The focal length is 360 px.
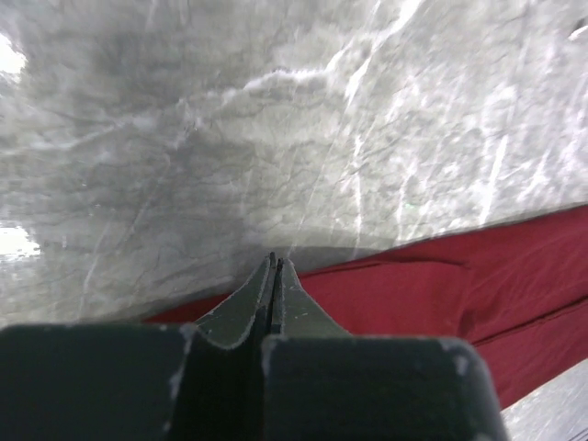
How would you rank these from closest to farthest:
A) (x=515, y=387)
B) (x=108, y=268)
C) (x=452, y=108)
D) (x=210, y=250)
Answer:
(x=108, y=268) → (x=210, y=250) → (x=452, y=108) → (x=515, y=387)

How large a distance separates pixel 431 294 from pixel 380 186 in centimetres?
10.3

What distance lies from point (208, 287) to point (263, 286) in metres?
0.079

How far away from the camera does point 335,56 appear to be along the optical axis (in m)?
0.167

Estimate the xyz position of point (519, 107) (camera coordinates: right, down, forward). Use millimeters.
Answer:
(157, -80, 246)

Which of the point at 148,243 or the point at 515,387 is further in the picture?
the point at 515,387

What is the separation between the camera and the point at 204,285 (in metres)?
0.177

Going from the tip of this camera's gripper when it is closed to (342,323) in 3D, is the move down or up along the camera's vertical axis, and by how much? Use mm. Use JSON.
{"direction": "down", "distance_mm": 47}

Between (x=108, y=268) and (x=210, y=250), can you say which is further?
(x=210, y=250)

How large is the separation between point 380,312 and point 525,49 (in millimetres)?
195

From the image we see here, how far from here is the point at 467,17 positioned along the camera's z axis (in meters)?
0.196

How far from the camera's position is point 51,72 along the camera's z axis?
0.119 meters

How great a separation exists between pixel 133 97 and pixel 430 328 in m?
0.251

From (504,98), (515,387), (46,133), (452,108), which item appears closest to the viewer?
(46,133)

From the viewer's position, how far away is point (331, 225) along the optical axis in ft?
0.665

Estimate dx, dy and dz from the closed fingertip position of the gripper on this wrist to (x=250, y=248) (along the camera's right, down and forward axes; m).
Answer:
(-0.016, -0.005, 0.033)

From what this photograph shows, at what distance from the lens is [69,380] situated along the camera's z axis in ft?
0.101

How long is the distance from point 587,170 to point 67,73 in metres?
0.406

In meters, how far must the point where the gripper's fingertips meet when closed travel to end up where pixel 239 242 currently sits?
0.036

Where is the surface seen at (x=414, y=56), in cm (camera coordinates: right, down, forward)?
(6.4, -8.8, 18.8)

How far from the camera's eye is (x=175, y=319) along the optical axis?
17.2 cm

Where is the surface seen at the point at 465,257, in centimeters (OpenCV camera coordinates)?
(12.8, 2.6, 26.6)

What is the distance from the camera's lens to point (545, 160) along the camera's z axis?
0.287 meters

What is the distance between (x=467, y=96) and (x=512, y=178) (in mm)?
94

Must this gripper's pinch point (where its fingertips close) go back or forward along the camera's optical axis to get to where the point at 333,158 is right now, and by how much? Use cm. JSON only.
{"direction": "forward", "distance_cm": 3.7}

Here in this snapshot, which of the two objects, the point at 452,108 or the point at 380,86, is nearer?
the point at 380,86

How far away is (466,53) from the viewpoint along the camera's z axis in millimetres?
205
